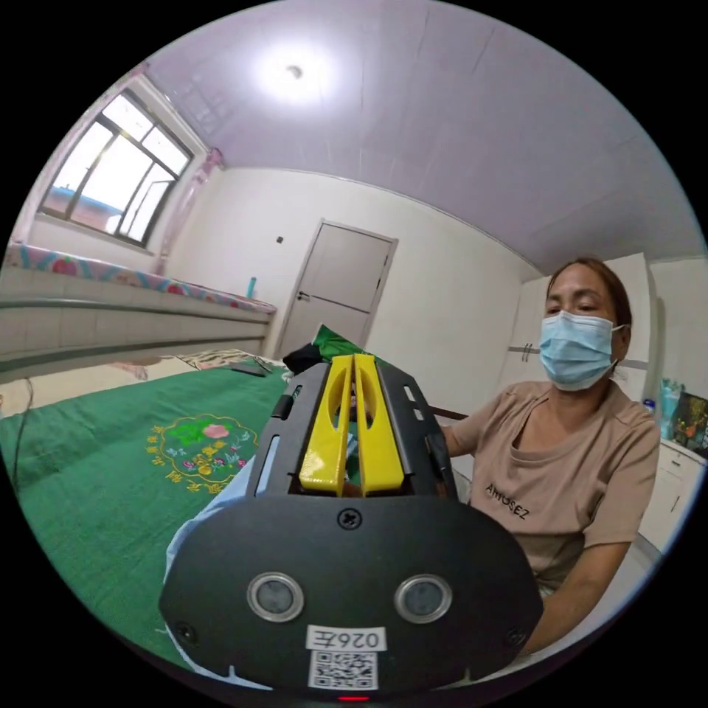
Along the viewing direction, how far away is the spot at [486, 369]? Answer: 3.031 metres.
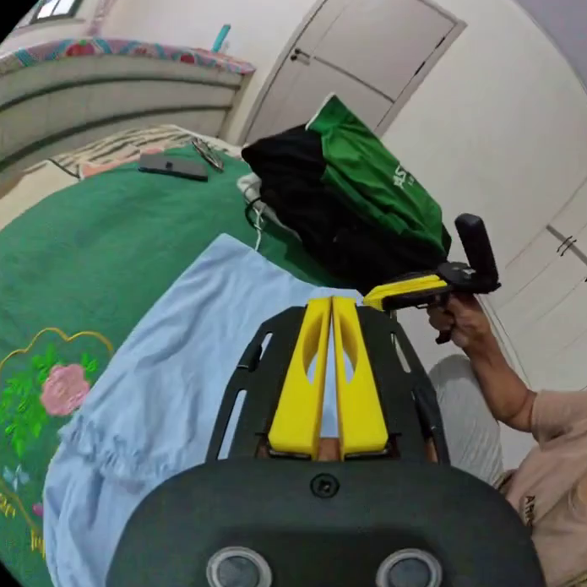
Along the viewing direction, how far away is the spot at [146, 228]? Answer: 0.383 metres.
